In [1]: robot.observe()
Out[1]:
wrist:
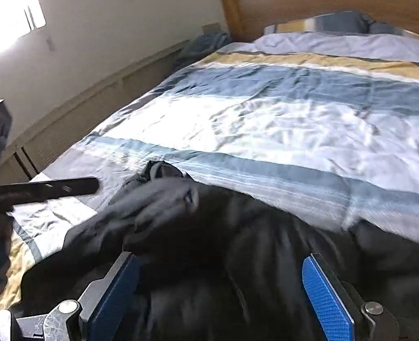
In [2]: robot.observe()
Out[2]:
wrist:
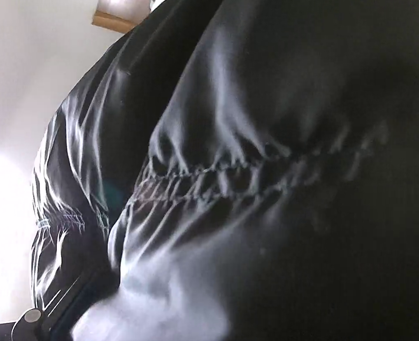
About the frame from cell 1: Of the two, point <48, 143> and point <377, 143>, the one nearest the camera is point <377, 143>.
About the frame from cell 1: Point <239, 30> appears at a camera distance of 163.3 centimetres.
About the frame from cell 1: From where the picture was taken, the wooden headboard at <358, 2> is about 105.3 centimetres away.
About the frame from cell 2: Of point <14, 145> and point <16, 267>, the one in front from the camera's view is point <16, 267>.
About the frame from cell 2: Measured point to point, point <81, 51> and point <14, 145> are 92.7 centimetres apart.
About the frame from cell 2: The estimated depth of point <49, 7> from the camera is 130.9 centimetres.
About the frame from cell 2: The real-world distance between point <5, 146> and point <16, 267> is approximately 80.0 centimetres.
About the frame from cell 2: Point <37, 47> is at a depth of 160.5 centimetres.
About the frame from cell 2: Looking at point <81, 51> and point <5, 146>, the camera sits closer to point <5, 146>.
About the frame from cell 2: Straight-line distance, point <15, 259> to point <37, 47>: 167.4 centimetres.
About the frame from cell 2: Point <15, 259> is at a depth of 115.6 centimetres.
